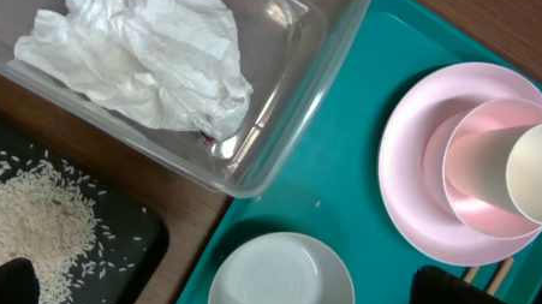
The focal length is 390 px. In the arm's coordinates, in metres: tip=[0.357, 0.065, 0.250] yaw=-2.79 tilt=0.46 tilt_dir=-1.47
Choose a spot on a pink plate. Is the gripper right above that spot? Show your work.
Pink plate: pixel (469, 83)
Going straight down, the gripper lands at: (189, 176)
Gap right in the picture ≈ 0.264 m
Gap up in the picture ≈ 0.089 m
Picture right, in the arm's axes = (cos(yaw), sin(yaw)) = (cos(-2.79), sin(-2.79)) = (-0.939, -0.344)
Picture up, in the arm's axes = (-sin(yaw), cos(yaw)) = (0.344, -0.939)
Move = gap right × picture right + gap up × picture up = 0.264 × (-0.939, -0.344) + 0.089 × (0.344, -0.939) = (-0.217, -0.174) m
Target = tip + move = (0.357, 0.065) + (-0.217, -0.174) = (0.140, -0.109) m
Length of the move = √((-0.217)² + (-0.174)²) = 0.278 m
Lined up (within 0.02 m)? 0.278 ≥ 0.02, so no
